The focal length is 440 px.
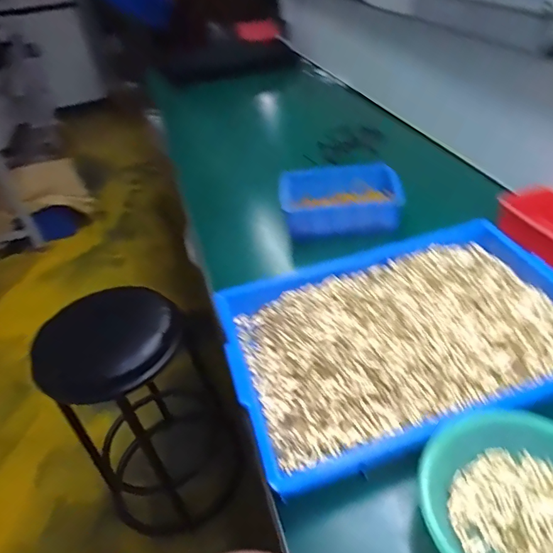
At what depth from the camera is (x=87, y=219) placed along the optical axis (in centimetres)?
259.4

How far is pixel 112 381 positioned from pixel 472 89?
5.572ft

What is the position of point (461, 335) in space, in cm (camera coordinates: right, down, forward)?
(21.4, 6.8, 49.1)

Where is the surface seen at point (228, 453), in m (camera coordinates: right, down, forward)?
(-0.137, 0.509, 1.249)

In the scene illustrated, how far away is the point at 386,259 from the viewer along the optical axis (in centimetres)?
63.5

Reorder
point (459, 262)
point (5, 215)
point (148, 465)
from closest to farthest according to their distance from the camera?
point (459, 262) < point (148, 465) < point (5, 215)

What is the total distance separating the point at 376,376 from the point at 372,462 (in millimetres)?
87

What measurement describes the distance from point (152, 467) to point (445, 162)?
1262mm

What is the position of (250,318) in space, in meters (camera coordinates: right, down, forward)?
(-0.035, 0.058, 0.609)

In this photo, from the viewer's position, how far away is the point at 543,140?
5.788 feet

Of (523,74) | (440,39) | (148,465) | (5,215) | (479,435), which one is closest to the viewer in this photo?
(479,435)

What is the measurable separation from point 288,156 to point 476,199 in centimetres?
85.4

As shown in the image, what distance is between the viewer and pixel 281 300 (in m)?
0.62

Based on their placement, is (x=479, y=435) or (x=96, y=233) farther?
(x=96, y=233)

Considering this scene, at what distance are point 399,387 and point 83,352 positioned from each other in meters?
0.70

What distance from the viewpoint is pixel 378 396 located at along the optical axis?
1.466ft

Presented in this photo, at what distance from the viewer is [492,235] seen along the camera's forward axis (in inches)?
25.33

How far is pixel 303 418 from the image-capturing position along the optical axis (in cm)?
45.2

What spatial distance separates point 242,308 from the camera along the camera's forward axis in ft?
2.01

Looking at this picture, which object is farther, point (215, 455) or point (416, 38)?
point (416, 38)

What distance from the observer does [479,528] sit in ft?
1.18

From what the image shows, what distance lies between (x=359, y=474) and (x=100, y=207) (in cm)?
252.0
